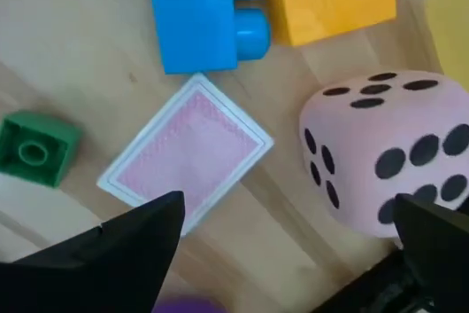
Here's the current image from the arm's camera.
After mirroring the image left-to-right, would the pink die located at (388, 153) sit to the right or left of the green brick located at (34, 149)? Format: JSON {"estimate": "left"}
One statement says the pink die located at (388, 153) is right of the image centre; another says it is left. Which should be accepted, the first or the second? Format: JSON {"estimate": "the first"}
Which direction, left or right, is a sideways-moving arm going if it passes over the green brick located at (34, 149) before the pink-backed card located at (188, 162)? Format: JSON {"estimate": "right"}
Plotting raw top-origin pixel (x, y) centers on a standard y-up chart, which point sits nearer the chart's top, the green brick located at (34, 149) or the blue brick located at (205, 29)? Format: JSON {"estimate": "the green brick"}
